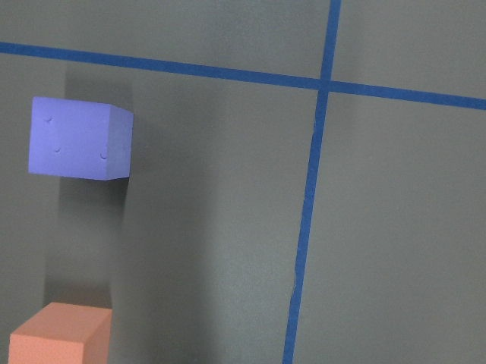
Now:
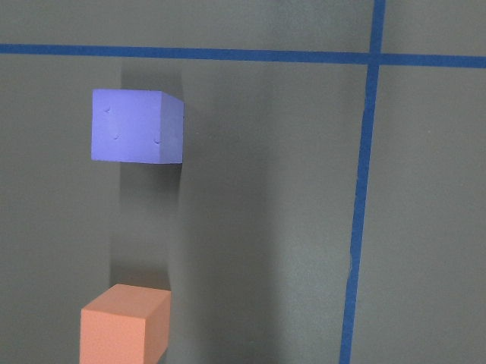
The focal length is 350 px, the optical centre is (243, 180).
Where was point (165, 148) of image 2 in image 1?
[112, 162]
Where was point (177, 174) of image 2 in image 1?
[124, 187]
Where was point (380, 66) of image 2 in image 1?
[330, 92]
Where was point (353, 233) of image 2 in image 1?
[298, 251]
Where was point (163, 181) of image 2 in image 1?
[108, 194]
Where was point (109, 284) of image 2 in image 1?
[43, 303]
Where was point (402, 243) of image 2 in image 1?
[342, 261]
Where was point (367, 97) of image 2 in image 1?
[316, 121]
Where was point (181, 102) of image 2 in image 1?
[131, 114]
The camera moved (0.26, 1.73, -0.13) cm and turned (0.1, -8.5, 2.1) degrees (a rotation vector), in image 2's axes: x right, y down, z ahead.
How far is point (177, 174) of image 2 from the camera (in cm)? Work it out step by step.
Match in image 1: (124, 187)
Lens distortion: small
Corrected for the turn = (124, 187) rotated by (-0.1, 8.5, -2.1) degrees = (180, 191)
Shift in y = 191 − 174 = 17 px
Pixels from centre = 191 − 180 = 11 px
Depth = (focal length × move down − pixels from centre × move ahead) / shift = (350 × 1.73 − 11 × (-0.13)) / 17 = (605.5 − (-1.43)) / 17 = 606.93 / 17 = 35.7 cm
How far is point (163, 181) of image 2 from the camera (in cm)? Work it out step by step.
Match in image 1: (108, 194)
Lens distortion: small
Corrected for the turn = (108, 194) rotated by (-0.1, 8.5, -2.1) degrees = (165, 198)
Shift in y = 198 − 181 = 17 px
Pixels from centre = 198 − 180 = 18 px
Depth = (focal length × move down − pixels from centre × move ahead) / shift = (350 × 1.73 − 18 × (-0.13)) / 17 = (605.5 − (-2.34)) / 17 = 607.84 / 17 = 35.8 cm
